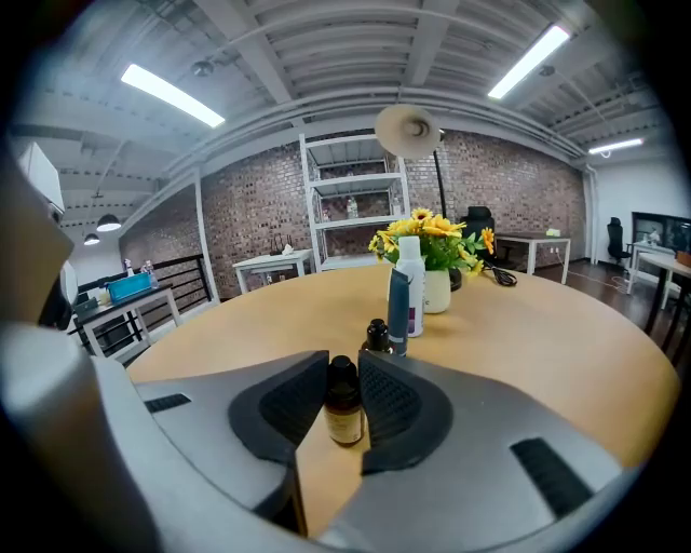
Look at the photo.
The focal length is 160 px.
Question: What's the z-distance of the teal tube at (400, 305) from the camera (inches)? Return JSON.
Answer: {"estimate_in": 6.0}

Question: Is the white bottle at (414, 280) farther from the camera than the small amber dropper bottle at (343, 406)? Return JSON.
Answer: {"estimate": true}

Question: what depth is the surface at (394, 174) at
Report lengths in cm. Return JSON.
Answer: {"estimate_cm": 145.0}

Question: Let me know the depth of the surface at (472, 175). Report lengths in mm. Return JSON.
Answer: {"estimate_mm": 1894}

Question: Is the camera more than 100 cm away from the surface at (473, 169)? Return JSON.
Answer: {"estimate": true}

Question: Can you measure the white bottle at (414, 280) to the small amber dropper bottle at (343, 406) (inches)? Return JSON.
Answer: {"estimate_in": 6.4}

